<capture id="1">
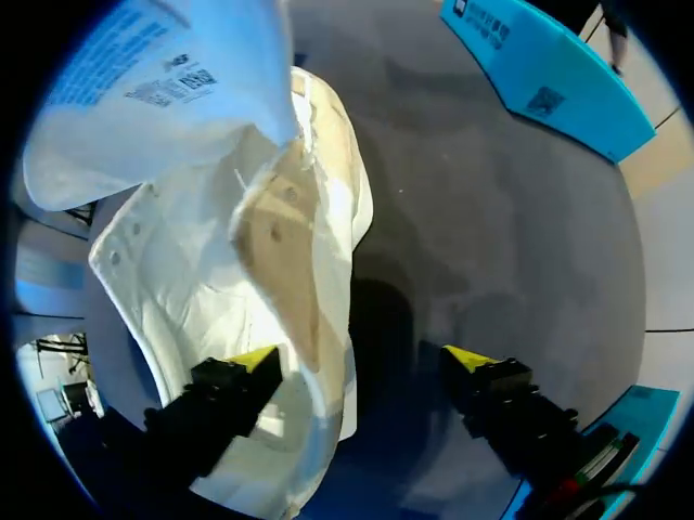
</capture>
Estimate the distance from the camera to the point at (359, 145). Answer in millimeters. 170 mm
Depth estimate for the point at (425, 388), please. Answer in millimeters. 143 mm
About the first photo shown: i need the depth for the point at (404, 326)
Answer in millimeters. 150 mm
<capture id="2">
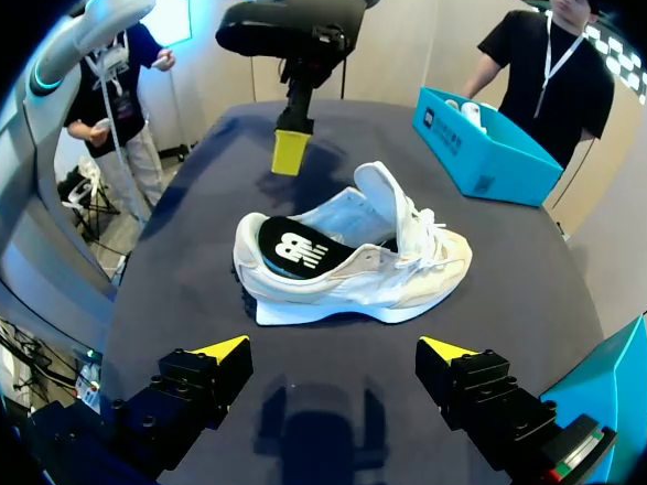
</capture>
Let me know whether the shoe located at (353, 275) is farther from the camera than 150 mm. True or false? true
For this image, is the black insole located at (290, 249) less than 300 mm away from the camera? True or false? true
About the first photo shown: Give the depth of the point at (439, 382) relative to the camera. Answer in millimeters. 143 mm
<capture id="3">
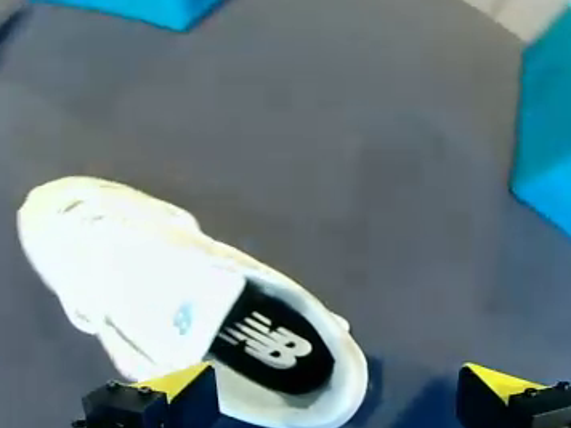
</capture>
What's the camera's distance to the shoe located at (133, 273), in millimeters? 166 mm
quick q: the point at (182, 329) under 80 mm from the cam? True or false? false
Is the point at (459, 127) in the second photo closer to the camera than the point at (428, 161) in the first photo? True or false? false
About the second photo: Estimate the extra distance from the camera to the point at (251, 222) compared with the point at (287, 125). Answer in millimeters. 41 mm
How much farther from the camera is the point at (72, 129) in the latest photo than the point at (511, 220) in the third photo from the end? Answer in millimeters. 134 mm
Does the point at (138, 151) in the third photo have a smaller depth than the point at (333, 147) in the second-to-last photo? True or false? true
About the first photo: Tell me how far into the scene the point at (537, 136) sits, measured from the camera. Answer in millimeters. 178 mm
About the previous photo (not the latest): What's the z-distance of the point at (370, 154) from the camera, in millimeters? 491 mm
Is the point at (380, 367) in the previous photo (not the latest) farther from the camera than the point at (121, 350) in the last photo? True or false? true
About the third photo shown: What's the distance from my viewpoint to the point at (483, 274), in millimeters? 283 mm
